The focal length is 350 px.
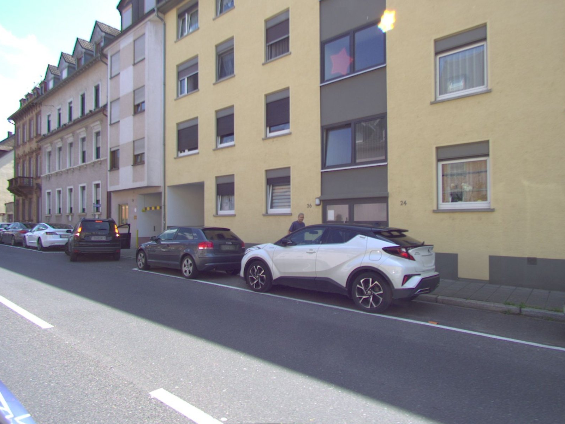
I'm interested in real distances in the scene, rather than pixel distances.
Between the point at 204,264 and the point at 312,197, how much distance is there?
4.35 m

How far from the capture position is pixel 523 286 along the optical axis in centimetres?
801

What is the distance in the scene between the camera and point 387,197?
1005cm

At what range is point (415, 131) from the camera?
9561 millimetres

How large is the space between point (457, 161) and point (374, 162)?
2.19 m

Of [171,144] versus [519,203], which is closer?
[519,203]

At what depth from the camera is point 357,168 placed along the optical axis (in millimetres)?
10707

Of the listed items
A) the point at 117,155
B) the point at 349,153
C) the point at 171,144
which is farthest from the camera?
the point at 117,155

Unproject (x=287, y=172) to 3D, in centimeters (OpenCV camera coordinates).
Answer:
(17, -138, 1248)

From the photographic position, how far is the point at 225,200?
14899 mm

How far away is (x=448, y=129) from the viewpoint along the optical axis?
9034 mm

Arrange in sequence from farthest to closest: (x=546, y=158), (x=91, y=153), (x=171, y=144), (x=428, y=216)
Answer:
(x=91, y=153) > (x=171, y=144) > (x=428, y=216) > (x=546, y=158)

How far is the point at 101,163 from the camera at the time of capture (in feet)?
72.7

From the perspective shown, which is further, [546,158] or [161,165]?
[161,165]

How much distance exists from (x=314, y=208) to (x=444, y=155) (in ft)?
13.6

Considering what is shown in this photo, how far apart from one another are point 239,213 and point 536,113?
31.7 ft

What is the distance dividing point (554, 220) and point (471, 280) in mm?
2125

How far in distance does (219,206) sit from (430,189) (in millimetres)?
8725

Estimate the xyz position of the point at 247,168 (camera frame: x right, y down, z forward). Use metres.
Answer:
(-1.38, -1.66, 13.64)

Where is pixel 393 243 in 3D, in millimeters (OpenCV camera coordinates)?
(1889, 515, 6052)

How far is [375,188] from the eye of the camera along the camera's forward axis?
406 inches

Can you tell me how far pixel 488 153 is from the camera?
8.62 metres

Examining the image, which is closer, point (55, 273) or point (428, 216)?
point (428, 216)
